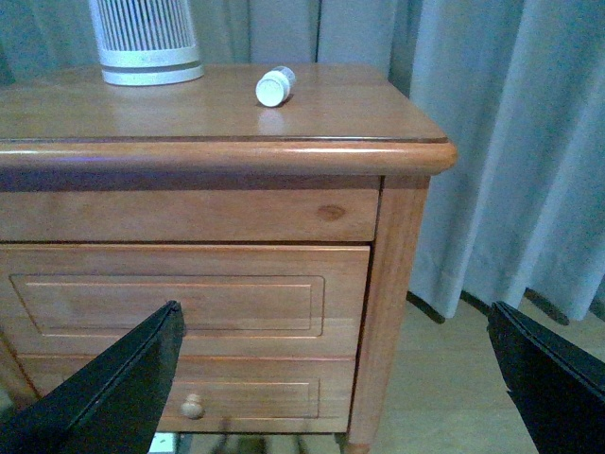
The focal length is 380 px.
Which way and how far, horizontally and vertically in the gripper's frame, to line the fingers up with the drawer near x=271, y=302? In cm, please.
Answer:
To line the gripper up with the drawer near x=271, y=302 in its own frame, it should move 3.9 centimetres to the left and 17.4 centimetres down.
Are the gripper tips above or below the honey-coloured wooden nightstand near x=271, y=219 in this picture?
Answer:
The gripper tips appear below the honey-coloured wooden nightstand near x=271, y=219 in the picture.
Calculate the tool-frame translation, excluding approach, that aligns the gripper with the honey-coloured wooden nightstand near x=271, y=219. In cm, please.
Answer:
Move the gripper 3.5 centimetres to the left and 8.1 centimetres down.
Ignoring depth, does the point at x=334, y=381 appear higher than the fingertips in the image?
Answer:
No.
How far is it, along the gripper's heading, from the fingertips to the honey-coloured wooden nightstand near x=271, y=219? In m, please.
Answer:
Still 0.204 metres.
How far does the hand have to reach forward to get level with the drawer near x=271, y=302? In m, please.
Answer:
Close to 0.208 metres.
